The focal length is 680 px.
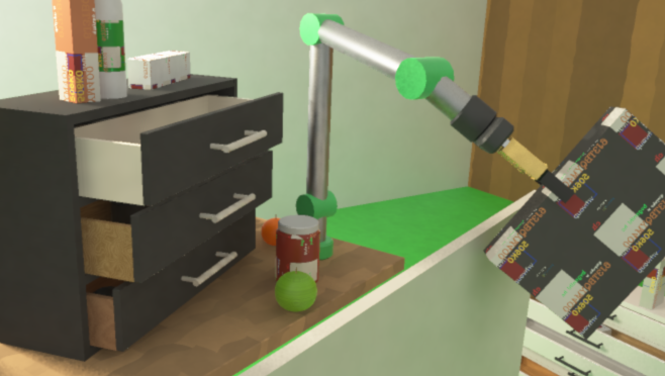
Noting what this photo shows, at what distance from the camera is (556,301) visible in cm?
97.9

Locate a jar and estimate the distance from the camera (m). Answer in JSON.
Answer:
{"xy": [297, 246], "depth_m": 1.237}

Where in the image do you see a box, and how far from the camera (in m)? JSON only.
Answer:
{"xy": [158, 70], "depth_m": 1.172}

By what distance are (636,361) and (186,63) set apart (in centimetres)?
167.4

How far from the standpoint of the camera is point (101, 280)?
1.186m

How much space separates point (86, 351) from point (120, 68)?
1.393 ft

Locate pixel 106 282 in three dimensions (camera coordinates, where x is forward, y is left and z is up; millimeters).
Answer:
(1201, 397, -167)

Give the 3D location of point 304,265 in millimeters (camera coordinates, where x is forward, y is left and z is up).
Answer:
(1250, 51, -143)

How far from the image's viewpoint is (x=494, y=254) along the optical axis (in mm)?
974

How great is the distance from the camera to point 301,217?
4.220 feet

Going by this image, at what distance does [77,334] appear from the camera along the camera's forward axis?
3.231ft

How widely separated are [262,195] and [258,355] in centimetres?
36.0

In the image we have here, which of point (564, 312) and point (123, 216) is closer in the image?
point (564, 312)

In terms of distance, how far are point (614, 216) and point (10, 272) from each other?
87.6 centimetres

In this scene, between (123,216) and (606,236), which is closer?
(606,236)

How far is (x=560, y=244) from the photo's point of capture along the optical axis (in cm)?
96.3

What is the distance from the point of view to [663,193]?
0.945 meters

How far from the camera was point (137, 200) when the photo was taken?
3.024 ft
